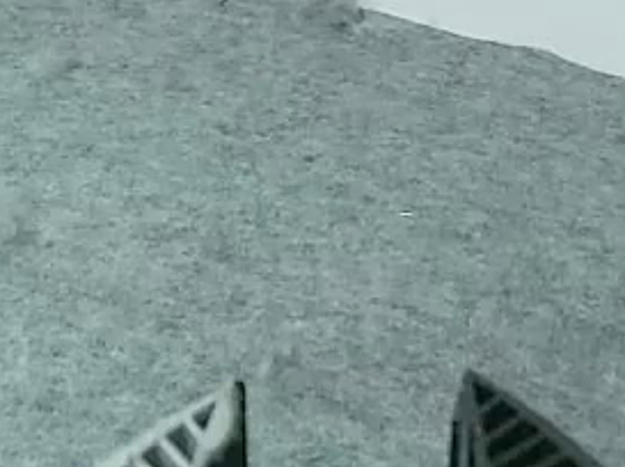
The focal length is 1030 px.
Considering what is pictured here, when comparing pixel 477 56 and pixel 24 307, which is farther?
pixel 477 56

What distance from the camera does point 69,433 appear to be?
273mm

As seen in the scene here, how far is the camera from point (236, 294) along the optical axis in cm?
32.0

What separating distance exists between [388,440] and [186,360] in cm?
6.3

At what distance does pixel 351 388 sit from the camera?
0.963 ft

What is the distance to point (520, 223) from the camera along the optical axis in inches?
14.38

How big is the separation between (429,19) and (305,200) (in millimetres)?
168

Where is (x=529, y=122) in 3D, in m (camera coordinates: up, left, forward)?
(0.045, -0.087, 0.412)

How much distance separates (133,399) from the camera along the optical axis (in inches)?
11.19

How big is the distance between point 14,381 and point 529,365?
0.149m

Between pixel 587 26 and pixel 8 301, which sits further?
pixel 587 26

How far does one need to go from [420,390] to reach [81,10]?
247mm

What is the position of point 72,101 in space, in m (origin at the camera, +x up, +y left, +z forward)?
(0.049, 0.090, 0.394)

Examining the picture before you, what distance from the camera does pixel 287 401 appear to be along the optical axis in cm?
28.8

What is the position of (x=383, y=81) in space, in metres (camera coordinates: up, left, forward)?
(0.063, -0.029, 0.426)

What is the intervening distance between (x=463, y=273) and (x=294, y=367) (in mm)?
74

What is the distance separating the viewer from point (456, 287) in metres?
0.334

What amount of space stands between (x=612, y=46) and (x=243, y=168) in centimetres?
19.6

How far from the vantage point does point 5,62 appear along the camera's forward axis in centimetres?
41.3

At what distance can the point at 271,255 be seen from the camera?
1.100ft

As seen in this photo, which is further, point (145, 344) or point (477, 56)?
point (477, 56)
